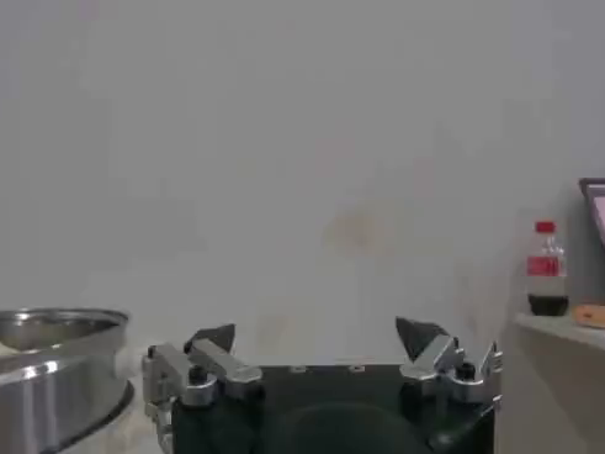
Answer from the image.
Query: Find the depth of the cola bottle seen at (545, 270). [mm] Digits only.
Result: 755
Query: Which is the far one, the surface at (541, 284) or the surface at (28, 140)?
Result: surface at (541, 284)
Query: Is the surface at (277, 241) more than 300 millimeters from where the picture was taken? (Y/N)
Result: Y
Query: What's the distance to the surface at (67, 304) from the camera position? [mm] Digits only.
Result: 672
Query: What's the depth to the surface at (328, 339)? [mm] Digits only.
Result: 750
